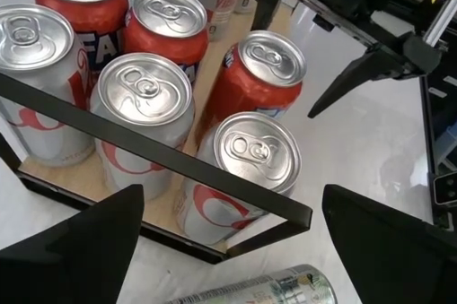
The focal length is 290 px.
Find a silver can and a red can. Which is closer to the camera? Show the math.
Silver can: pixel (25, 44), depth ≈ 16.5 cm
Red can: pixel (262, 70), depth ≈ 20.0 cm
Depths: 16.5 < 20.0
Closer: silver can
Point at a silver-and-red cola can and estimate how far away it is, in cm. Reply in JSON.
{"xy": [249, 146], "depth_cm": 17.0}
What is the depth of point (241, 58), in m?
0.202
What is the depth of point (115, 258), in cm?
8.2
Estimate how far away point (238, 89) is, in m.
0.204
